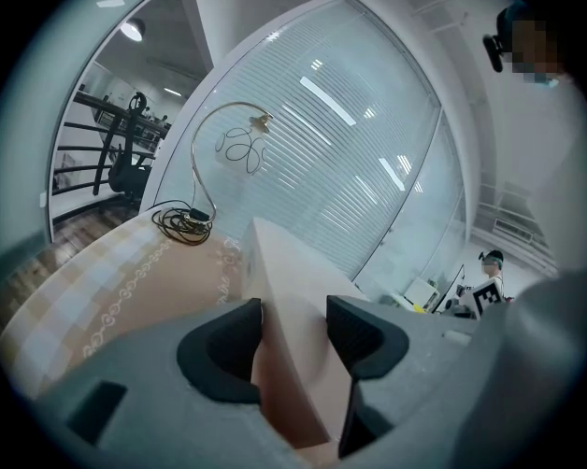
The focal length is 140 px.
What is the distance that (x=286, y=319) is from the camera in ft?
0.335

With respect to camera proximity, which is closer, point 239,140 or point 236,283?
point 239,140

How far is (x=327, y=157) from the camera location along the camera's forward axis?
537 mm

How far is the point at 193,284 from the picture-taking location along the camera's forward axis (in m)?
0.234

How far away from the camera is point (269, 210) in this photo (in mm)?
552

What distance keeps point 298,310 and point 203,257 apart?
312 mm

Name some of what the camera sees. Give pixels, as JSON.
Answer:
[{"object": "box", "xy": [296, 274]}]

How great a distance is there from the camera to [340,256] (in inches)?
30.11

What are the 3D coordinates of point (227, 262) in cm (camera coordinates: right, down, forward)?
(-18.1, 7.9, 36.5)

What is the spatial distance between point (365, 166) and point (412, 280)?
1449 mm

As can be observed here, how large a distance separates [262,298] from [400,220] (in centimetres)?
101.3

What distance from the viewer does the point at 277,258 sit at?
0.442 ft

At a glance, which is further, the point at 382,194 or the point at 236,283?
the point at 382,194

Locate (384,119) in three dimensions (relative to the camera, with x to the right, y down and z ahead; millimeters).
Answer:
(475, -600, 528)

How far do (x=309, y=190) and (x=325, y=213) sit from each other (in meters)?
0.136

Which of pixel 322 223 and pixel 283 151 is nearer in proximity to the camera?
pixel 283 151

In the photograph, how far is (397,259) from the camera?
96.1 centimetres

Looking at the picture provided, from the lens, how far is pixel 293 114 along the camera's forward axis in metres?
0.434
